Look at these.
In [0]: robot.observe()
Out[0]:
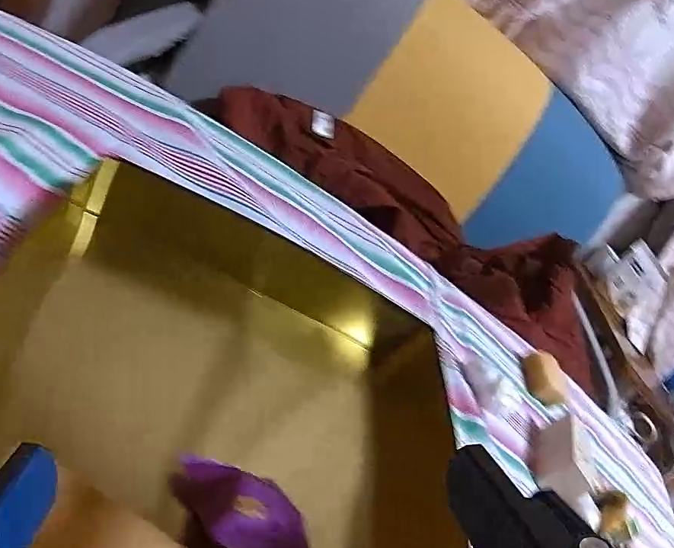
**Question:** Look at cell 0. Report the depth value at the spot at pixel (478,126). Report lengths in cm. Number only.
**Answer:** 101.7

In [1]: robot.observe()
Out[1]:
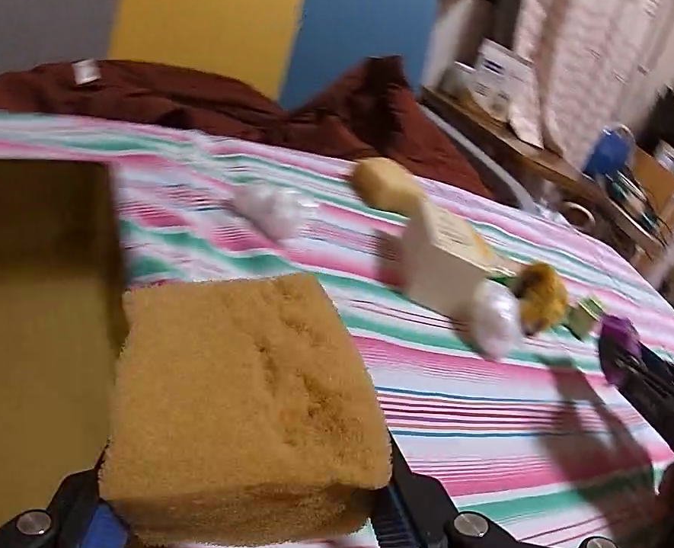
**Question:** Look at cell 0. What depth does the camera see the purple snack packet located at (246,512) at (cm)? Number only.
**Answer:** 17.3

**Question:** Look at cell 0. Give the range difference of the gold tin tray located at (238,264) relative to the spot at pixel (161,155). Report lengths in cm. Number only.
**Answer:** -6.3

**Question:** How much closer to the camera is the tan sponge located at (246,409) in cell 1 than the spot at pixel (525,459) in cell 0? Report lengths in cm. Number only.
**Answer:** 33.9

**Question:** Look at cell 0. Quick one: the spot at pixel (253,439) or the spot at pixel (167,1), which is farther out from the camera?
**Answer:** spot at pixel (167,1)

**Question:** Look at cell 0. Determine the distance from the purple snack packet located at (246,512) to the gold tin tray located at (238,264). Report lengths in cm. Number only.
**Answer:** 18.9

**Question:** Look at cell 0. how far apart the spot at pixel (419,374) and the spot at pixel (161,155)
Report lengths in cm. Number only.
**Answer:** 28.8

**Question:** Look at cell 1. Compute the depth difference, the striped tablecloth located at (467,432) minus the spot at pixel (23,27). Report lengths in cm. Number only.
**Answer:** -41.9

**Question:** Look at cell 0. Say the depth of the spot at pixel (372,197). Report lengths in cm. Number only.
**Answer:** 87.9

